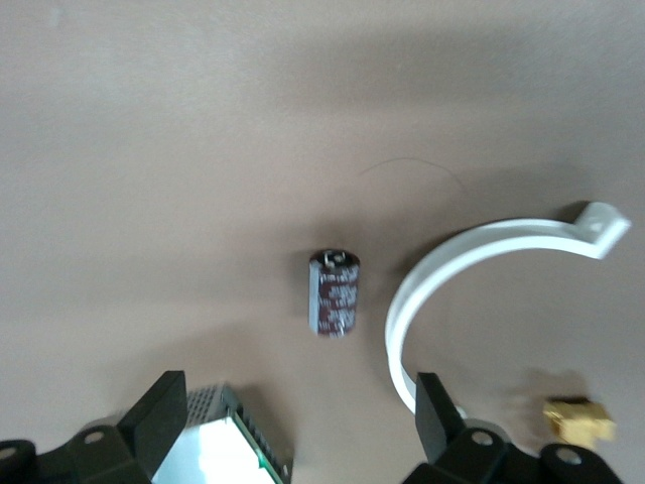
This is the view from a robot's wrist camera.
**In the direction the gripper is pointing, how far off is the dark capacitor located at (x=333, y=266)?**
65 mm

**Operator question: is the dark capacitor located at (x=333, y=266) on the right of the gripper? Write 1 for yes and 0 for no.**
1

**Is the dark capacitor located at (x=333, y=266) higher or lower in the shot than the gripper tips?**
higher

